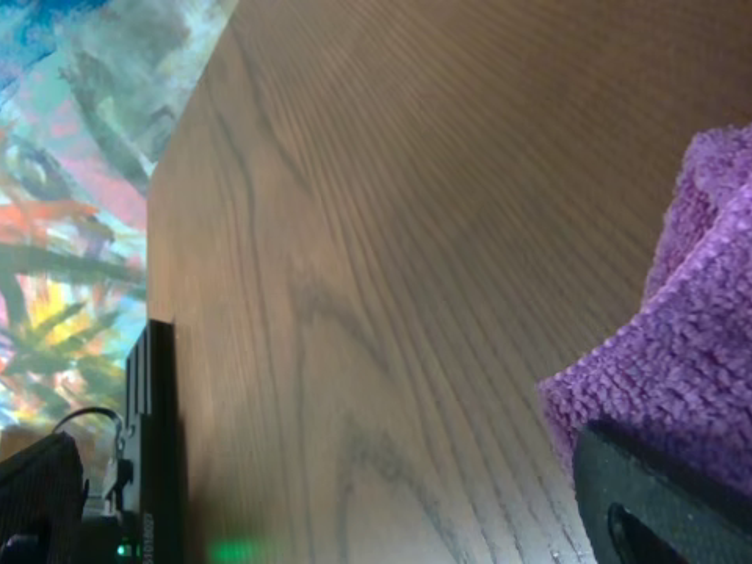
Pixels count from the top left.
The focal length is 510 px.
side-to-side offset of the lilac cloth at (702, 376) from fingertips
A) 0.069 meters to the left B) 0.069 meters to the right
B
